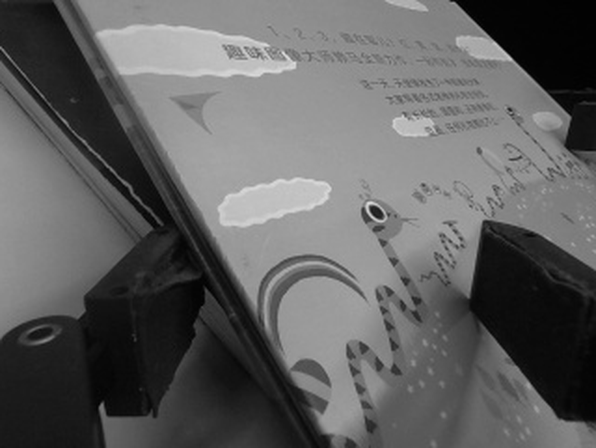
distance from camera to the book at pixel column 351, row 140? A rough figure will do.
5 inches
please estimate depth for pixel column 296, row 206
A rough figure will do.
4 inches
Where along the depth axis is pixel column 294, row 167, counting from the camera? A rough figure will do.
4 inches
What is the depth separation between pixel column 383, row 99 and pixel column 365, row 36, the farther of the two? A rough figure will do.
1 inch
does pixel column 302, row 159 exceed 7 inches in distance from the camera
no
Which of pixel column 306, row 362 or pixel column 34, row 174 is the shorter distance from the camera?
pixel column 306, row 362
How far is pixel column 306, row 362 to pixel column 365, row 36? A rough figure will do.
6 inches
